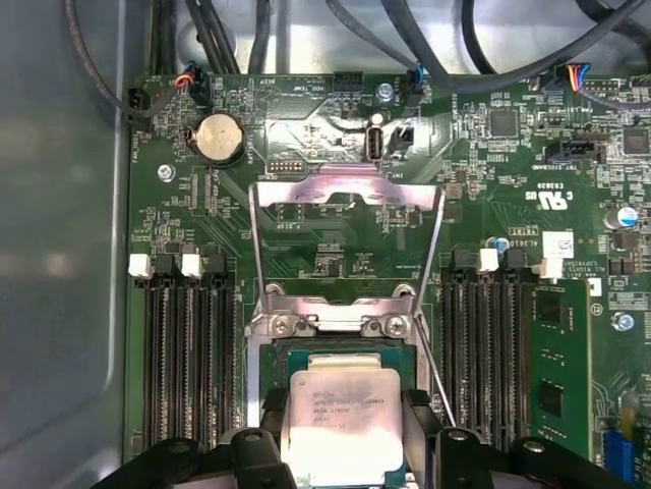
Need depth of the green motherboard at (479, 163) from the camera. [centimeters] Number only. 17.4
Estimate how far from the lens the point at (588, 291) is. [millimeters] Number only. 137
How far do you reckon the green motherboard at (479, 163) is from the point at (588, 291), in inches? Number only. 2.7
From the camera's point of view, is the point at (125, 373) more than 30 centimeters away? Nope.
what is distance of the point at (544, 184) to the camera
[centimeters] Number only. 17.3
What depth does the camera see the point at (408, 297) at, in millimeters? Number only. 168
